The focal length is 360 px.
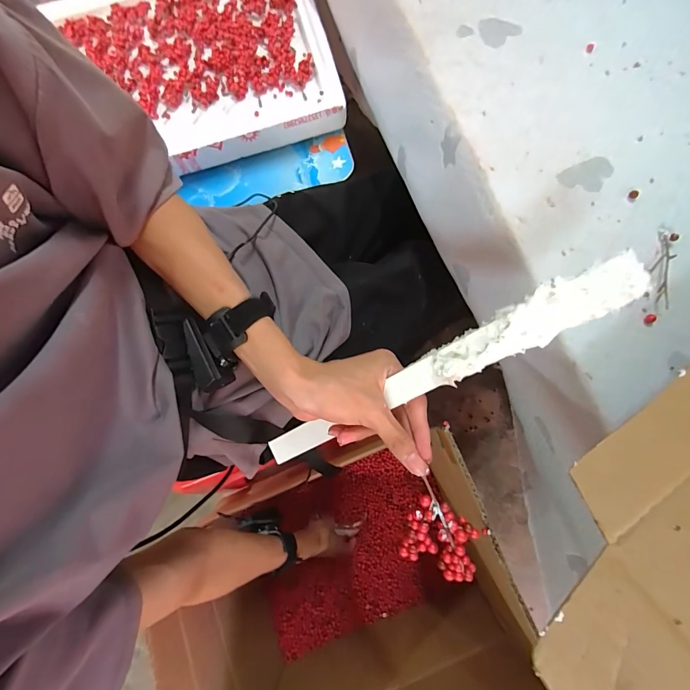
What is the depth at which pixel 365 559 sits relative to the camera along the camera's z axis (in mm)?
757

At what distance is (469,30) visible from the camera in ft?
1.361

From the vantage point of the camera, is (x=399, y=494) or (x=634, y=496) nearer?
(x=634, y=496)

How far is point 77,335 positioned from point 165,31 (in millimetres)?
764

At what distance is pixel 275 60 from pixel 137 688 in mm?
1405

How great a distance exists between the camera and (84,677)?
226 millimetres

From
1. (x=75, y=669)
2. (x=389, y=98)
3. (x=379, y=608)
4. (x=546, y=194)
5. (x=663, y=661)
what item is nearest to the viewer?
(x=663, y=661)

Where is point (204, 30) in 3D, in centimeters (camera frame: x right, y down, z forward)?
(-26.2, -58.9, 67.7)

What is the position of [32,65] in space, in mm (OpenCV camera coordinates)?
(-169, -151, 195)

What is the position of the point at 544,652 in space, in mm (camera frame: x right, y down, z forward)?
(109, 168, 198)

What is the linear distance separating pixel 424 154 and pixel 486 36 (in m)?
0.134

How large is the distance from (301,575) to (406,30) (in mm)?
921

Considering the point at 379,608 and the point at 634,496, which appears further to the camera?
the point at 379,608

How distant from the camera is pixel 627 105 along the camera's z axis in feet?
1.240

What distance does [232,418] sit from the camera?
35.8 cm

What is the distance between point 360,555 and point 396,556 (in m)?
0.075

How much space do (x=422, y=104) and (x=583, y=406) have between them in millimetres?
379

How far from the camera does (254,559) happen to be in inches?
17.56

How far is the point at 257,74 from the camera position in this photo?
62.8 cm

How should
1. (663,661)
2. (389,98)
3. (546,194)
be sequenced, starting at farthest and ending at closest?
(389,98) > (546,194) > (663,661)

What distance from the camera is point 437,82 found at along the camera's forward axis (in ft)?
1.308

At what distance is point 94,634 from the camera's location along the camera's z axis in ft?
0.774

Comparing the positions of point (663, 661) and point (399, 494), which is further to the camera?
point (399, 494)
